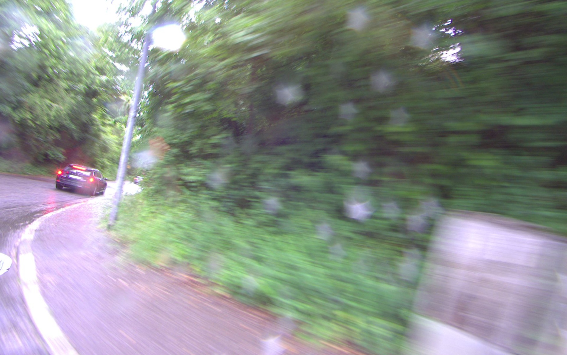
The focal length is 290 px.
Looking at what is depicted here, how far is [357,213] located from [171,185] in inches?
183

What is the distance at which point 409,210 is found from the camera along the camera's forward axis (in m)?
3.41

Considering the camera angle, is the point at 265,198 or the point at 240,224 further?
the point at 240,224

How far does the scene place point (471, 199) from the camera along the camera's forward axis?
3.06m

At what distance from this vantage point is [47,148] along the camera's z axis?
2336 cm

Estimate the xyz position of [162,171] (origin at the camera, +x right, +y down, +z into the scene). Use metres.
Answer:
(-2.69, -0.29, 6.41)

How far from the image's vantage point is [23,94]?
52.0ft

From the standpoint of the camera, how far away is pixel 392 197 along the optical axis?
3336mm

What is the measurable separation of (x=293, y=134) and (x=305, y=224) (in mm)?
1555

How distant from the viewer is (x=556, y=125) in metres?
2.80

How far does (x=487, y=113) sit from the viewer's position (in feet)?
9.69

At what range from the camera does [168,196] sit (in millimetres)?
6779

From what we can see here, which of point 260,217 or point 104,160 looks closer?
point 260,217

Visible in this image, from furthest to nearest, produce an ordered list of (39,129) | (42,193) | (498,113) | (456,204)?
(39,129) > (42,193) > (456,204) > (498,113)

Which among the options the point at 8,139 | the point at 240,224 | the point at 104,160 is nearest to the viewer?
the point at 240,224

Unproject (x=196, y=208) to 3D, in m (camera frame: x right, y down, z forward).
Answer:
(-1.60, 0.40, 5.29)

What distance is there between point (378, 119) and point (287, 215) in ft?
5.74

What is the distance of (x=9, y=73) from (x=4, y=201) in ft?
33.7

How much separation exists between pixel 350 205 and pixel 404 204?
646mm

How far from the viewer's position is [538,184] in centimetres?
296

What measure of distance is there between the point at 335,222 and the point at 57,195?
14.3m

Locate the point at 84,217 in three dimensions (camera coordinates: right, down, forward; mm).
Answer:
(-5329, 825, 7746)
